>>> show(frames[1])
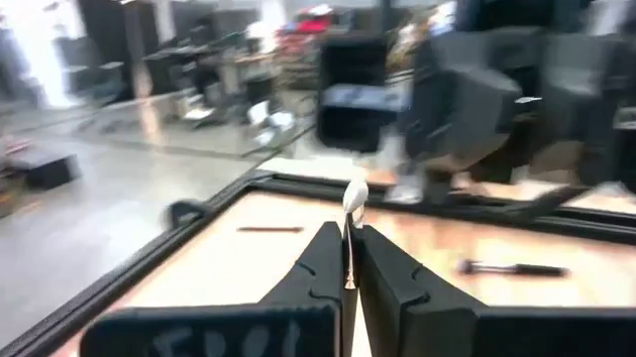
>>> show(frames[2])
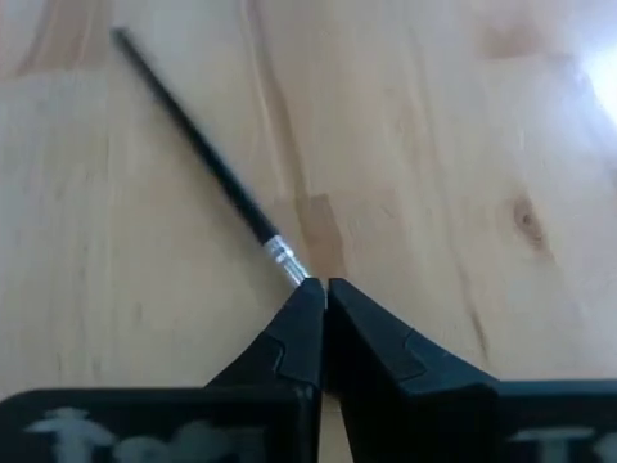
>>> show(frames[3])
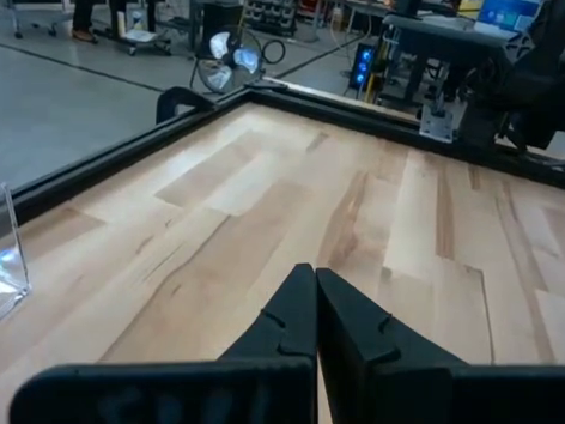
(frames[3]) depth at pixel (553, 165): 1.8 feet
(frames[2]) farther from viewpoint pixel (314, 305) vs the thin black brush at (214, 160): the thin black brush at (214, 160)
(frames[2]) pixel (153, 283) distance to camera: 0.4 feet
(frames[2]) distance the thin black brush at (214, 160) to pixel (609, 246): 0.4 feet
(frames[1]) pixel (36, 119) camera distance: 13.4 feet
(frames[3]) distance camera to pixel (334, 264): 1.1 feet
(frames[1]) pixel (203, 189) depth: 8.6 feet
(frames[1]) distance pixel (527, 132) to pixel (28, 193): 11.0 feet
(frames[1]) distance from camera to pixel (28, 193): 8.3 feet
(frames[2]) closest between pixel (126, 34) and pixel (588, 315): pixel (588, 315)
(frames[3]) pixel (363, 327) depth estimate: 0.2 feet
